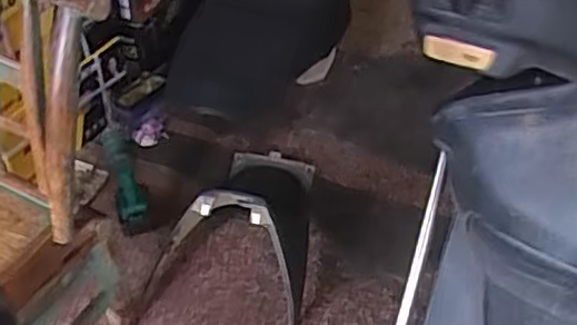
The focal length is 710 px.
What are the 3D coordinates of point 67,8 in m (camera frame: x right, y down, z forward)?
(-0.312, -0.217, 1.006)

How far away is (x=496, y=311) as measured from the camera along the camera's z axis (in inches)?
31.69

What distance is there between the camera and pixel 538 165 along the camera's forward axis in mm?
521

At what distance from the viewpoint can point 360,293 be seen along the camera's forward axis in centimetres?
146.1

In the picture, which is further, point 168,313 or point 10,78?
point 168,313

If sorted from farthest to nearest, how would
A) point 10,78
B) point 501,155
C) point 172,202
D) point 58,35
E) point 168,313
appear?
1. point 172,202
2. point 168,313
3. point 10,78
4. point 58,35
5. point 501,155

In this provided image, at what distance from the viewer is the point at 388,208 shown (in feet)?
5.350

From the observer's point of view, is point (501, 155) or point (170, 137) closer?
point (501, 155)

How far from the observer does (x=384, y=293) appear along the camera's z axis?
145.7cm

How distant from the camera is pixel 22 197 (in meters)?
1.259

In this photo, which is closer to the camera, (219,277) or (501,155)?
(501,155)

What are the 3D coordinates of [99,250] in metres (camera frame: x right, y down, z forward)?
(-0.322, 0.150, 1.219)

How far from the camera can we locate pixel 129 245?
1.556 m

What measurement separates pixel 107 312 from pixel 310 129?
70.5cm

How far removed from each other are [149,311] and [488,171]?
103.0 cm

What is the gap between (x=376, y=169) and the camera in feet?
5.570

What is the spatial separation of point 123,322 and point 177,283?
0.453 ft

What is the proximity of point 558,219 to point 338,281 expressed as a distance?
100.8cm

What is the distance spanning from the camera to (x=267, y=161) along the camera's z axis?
167.2 centimetres

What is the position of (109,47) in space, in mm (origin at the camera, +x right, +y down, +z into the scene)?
(-436, -280, 1738)

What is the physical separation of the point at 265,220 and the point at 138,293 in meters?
0.304

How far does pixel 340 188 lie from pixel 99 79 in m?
0.650

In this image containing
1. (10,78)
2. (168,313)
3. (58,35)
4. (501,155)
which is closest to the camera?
(501,155)
